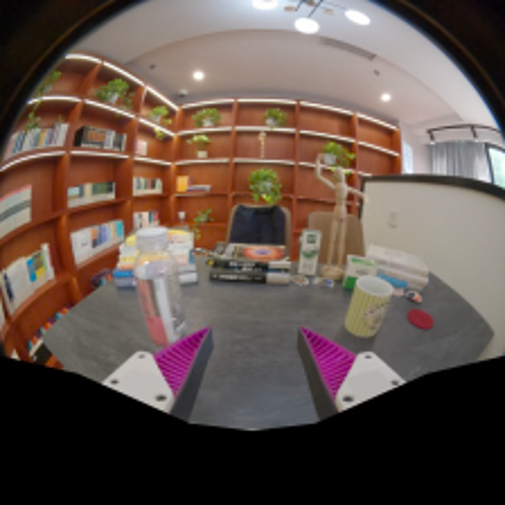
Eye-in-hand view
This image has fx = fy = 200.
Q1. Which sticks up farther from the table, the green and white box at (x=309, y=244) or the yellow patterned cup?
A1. The green and white box.

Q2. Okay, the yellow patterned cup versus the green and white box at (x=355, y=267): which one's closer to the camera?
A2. The yellow patterned cup.

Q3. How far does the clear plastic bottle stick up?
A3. About 0.185 m.

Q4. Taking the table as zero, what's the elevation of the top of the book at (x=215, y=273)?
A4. About 0.024 m.

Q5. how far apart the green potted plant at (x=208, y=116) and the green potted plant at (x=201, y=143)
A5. About 0.414 m.

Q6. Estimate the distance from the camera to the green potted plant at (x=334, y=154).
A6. About 2.105 m.

